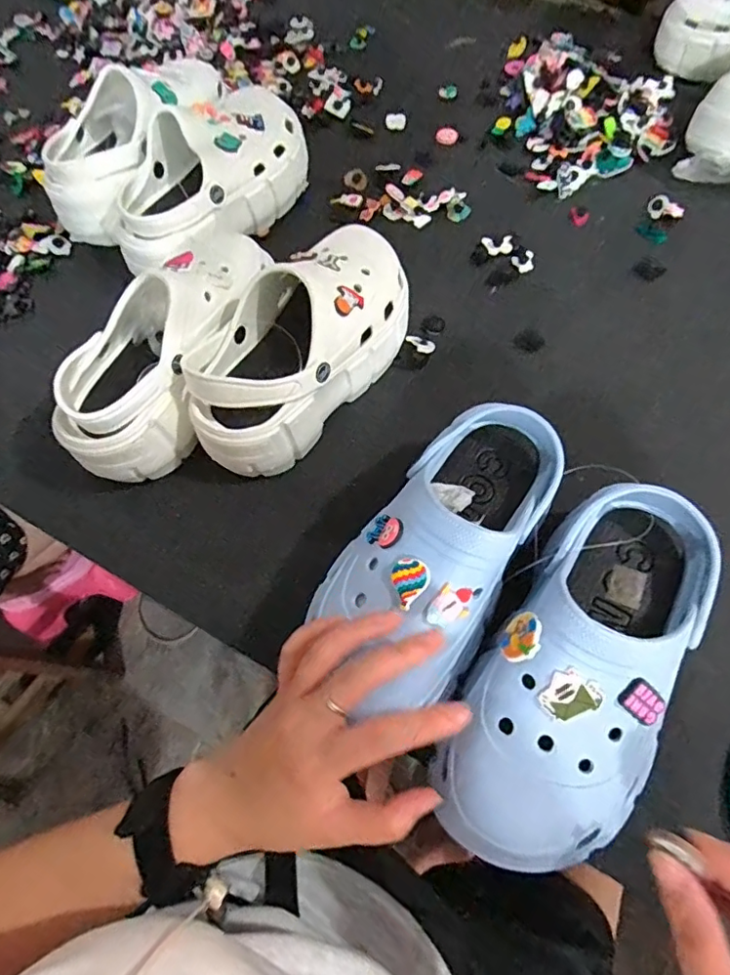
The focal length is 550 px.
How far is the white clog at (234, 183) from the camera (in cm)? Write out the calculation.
Opposite edges: (118, 205), (307, 146)
Actual size: about 20.5 cm
Size in the image = sqrt((307 - 118)^2 + (205 - 146)^2) = 198 px
Distance = focal length * actual size / size in the image = 550 * 20.5 / 198 = 56.9 cm
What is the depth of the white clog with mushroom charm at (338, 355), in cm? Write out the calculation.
Opposite edges: (393, 248), (201, 446)
Actual size: about 23.3 cm
Size in the image = sqrt((393 - 201)^2 + (446 - 248)^2) = 276 px
Distance = focal length * actual size / size in the image = 550 * 23.3 / 276 = 46.4 cm
